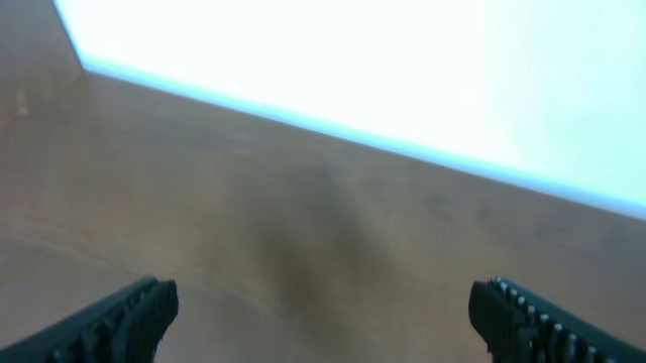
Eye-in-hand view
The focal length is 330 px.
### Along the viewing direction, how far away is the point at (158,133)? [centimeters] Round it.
Roughly 57 centimeters.

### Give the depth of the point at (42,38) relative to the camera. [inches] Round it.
It's 22 inches away.

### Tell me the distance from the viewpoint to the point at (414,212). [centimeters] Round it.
It's roughly 56 centimeters from the lens.

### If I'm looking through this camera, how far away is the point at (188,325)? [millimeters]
391 millimeters, roughly.

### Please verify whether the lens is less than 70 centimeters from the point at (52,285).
yes

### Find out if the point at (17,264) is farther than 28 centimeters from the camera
yes

